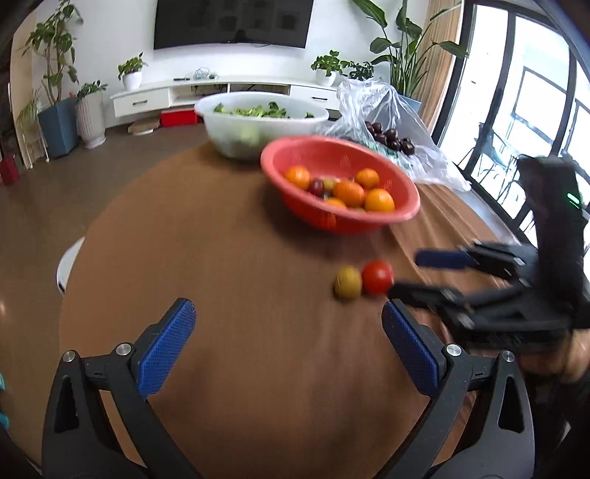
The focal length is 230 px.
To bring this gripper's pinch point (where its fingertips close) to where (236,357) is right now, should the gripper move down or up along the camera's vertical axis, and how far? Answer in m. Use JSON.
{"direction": "down", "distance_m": 0.053}

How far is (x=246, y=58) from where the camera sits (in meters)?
1.551

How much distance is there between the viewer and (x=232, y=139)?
12.10 inches

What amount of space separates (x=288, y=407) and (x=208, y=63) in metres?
2.242

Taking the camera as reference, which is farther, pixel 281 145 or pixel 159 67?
pixel 159 67

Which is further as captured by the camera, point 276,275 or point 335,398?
point 276,275

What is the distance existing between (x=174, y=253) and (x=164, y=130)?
190.5 centimetres

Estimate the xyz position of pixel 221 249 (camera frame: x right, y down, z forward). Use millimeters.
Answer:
(-65, 13, 217)

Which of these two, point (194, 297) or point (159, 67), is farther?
point (159, 67)

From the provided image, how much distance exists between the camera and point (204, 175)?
0.308 m

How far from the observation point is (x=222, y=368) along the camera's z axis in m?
0.138

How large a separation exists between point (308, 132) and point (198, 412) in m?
0.360

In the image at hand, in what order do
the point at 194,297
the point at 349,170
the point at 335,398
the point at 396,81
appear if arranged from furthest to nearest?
the point at 396,81
the point at 349,170
the point at 194,297
the point at 335,398

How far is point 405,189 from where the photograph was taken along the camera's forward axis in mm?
258

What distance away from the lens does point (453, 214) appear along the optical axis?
13.53 inches

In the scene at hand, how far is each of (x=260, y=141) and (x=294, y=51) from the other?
200.2cm

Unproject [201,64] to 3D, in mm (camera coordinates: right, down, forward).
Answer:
(-758, -1512, 1475)

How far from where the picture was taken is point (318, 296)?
193 mm

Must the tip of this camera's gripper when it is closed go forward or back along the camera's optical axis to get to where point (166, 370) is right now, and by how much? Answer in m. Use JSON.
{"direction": "back", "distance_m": 0.058}

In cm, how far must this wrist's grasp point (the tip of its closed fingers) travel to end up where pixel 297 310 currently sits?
5.8

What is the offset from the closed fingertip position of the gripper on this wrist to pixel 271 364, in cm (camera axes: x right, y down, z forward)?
(-1.1, 5.8, 1.5)

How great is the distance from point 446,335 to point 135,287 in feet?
0.981

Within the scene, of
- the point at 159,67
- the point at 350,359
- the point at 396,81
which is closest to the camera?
the point at 350,359

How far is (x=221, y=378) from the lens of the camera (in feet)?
0.435

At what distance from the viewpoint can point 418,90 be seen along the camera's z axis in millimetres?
1786

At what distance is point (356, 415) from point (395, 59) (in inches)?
96.04

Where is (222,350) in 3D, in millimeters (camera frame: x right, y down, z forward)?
(-48, 84, 148)
